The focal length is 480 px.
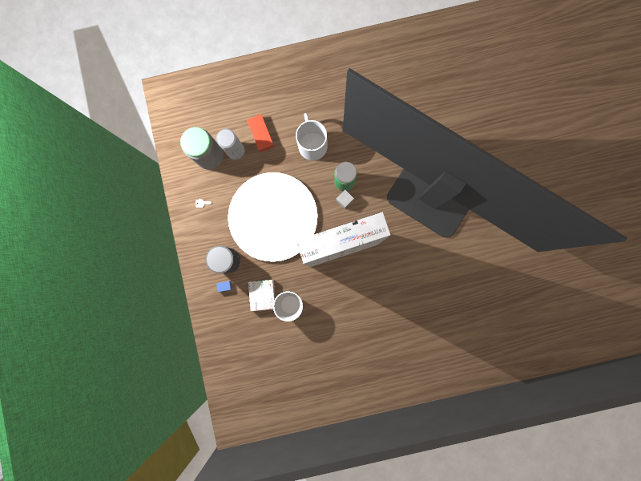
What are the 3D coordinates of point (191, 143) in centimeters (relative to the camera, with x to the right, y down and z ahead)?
(-33.7, -25.5, 124.7)

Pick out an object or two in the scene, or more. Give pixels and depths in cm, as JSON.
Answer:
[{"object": "mug", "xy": [312, 139], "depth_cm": 138.9}, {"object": "block", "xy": [260, 133], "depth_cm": 136.9}, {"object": "cup", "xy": [288, 306], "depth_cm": 135.4}, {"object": "box", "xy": [261, 295], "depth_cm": 133.3}]

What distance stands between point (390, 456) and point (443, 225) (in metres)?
0.63

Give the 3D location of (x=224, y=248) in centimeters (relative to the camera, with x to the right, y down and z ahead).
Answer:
(-25.4, 2.2, 126.4)

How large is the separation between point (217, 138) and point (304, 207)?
305mm

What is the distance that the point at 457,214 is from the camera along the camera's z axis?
1.36 m

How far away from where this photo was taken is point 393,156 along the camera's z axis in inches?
48.65

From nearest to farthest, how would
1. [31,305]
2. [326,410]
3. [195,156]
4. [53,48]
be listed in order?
[31,305] < [195,156] < [326,410] < [53,48]

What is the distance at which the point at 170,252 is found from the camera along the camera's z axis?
2.14m

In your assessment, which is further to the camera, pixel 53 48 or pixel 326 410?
pixel 53 48

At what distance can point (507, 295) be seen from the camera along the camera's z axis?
134.5cm

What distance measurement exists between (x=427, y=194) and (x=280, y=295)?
18.84 inches

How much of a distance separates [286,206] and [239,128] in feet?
0.89

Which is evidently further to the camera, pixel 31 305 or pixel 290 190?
pixel 290 190

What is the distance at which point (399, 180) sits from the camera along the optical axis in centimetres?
136.7

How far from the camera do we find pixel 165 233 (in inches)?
84.06

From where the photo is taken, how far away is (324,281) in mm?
1361

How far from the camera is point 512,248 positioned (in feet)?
4.45
